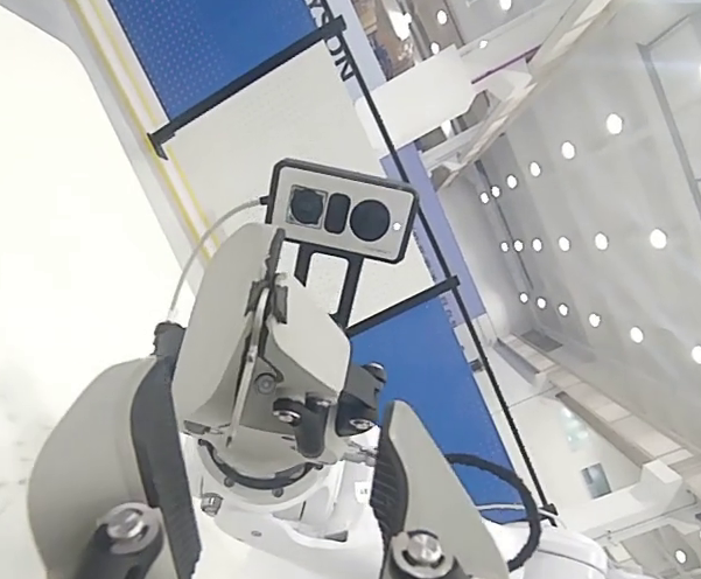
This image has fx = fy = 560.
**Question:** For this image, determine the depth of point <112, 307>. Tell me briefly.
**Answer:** About 0.49 m.

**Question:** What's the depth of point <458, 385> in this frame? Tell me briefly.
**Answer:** Depth: 2.99 m.

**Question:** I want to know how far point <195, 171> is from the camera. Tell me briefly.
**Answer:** 2.99 m.

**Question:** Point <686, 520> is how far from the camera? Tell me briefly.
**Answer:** Maybe 5.54 m.

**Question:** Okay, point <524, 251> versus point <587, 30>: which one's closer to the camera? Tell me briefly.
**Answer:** Pretty sure it's point <587, 30>.

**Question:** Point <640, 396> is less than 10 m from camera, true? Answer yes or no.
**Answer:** Yes.

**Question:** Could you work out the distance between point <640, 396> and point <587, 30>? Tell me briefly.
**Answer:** Straight line: 3.78 m.

